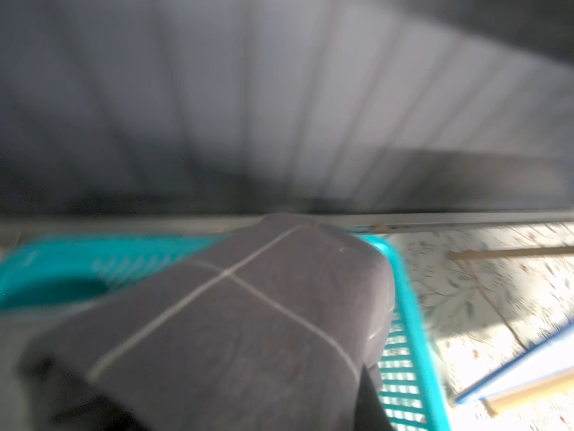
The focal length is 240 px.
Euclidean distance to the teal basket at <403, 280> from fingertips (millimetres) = 193
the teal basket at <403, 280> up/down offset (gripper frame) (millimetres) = 91 down
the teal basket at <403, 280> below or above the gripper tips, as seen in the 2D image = above
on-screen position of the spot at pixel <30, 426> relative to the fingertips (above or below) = below
